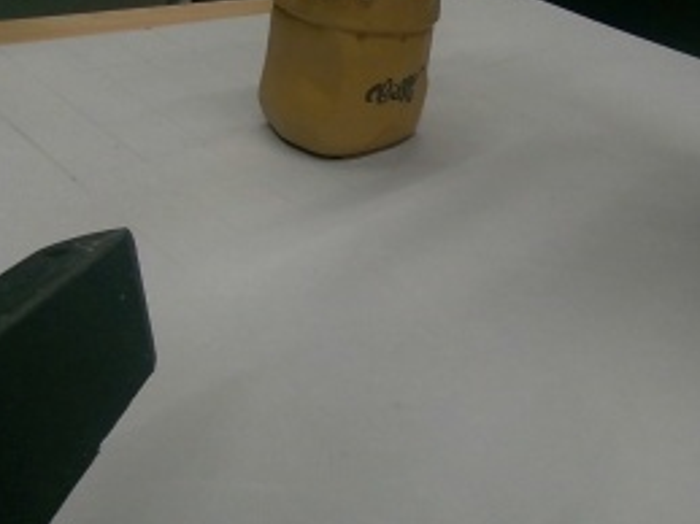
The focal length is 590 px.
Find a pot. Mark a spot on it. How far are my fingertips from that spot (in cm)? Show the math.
Where the fingertips would meet: pixel (437, 261), depth ≈ 10.8 cm
Pot: pixel (347, 55), depth ≈ 25.4 cm
Forward = object depth - fingertip depth = 25.4 - 10.8 = 14.6 cm
Right of the fingertips ≈ -3.2 cm
Down from the fingertips ≈ -9.6 cm
Distance = sqrt(forward^2 + right^2 + down^2) = sqrt(14.6^2 + (-3.2)^2 + (-9.6)^2) = 17.8 cm
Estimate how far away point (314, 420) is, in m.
0.17
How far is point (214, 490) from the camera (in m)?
0.14
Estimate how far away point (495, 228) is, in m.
0.26
